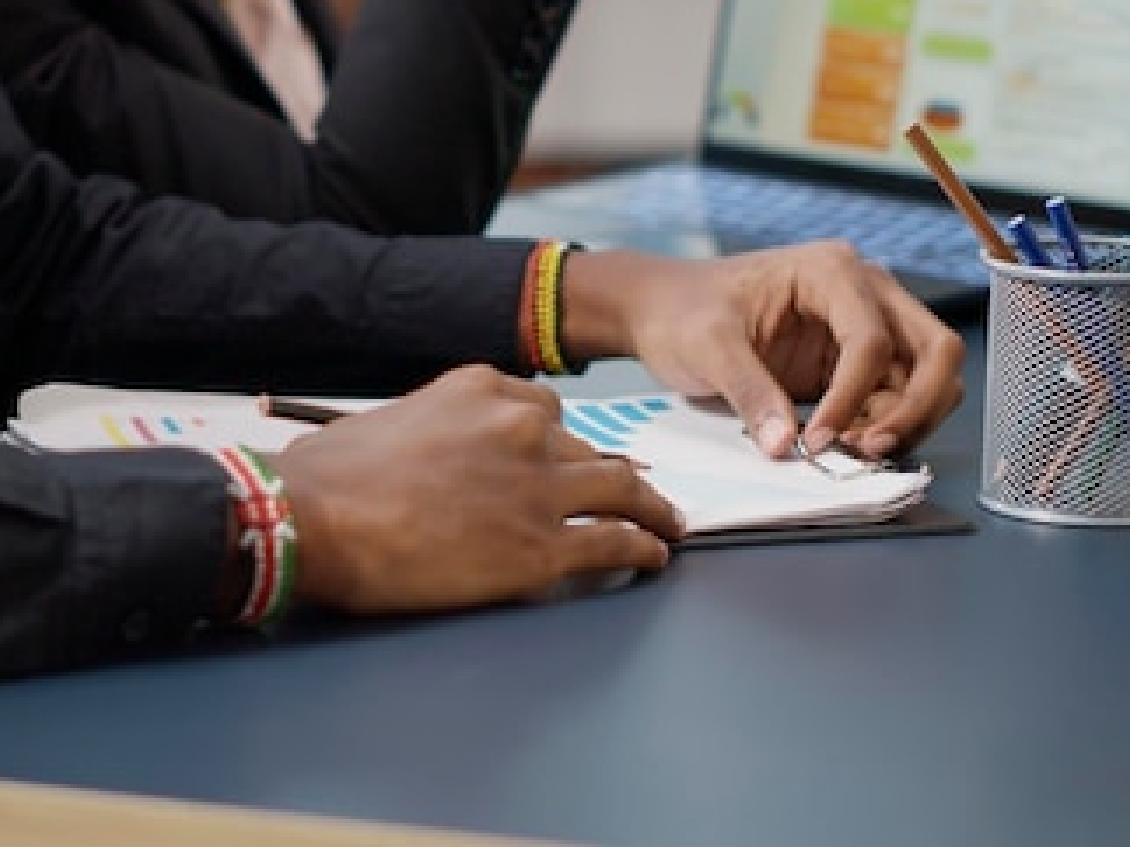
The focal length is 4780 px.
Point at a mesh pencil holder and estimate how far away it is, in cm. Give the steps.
Location: (1093, 390)
Edge pixels: (1082, 523), (1103, 239)
Size in the image = sqrt((1103 - 1082)^2 + (523 - 239)^2) = 285 px
Real size: about 10.0 cm
Depth = focal length * real size / size in the image = 4780 * 10.0 / 285 = 167.7 cm
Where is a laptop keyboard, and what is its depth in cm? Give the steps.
Location: (802, 218)
Edge pixels: (624, 187), (977, 246)
Size in the image = sqrt((977 - 624)^2 + (246 - 187)^2) = 358 px
Real size: about 16.8 cm
Depth = focal length * real size / size in the image = 4780 * 16.8 / 358 = 224.3 cm
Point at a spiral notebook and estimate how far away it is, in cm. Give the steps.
Location: (613, 428)
Edge pixels: (19, 407), (963, 519)
Size in the image = sqrt((963 - 19)^2 + (519 - 407)^2) = 951 px
Real size: about 34.4 cm
Depth = focal length * real size / size in the image = 4780 * 34.4 / 951 = 172.9 cm
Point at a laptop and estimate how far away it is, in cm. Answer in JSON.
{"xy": [932, 40], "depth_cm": 223.8}
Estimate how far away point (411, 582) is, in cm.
155.9
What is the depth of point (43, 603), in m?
1.512
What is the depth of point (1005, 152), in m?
2.204
